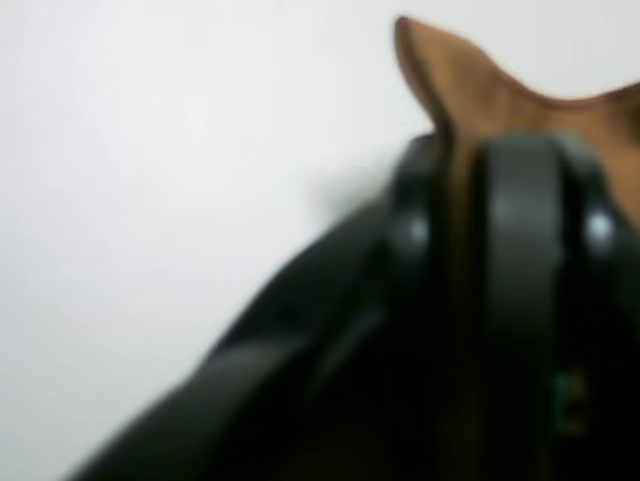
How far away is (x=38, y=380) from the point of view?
0.432 feet

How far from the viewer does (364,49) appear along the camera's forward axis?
153mm

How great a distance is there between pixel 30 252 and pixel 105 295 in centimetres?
1.2

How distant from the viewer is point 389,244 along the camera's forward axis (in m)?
0.100

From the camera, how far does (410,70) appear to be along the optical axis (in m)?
0.149

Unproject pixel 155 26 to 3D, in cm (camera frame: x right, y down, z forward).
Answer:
(-2.6, -3.5, 14.8)

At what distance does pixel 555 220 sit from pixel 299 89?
66 millimetres

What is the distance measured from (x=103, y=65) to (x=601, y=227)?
0.283ft

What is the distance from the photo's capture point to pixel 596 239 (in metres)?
0.094

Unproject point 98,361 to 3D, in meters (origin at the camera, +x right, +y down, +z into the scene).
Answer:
(-0.031, 0.018, 0.134)

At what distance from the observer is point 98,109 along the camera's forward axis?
0.469 ft

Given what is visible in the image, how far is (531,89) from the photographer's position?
0.154 metres

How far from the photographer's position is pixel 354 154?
148 mm

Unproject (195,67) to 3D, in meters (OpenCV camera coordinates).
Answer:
(-0.019, -0.028, 0.147)

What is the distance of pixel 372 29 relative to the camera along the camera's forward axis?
155 millimetres

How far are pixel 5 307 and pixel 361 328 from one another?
63 millimetres
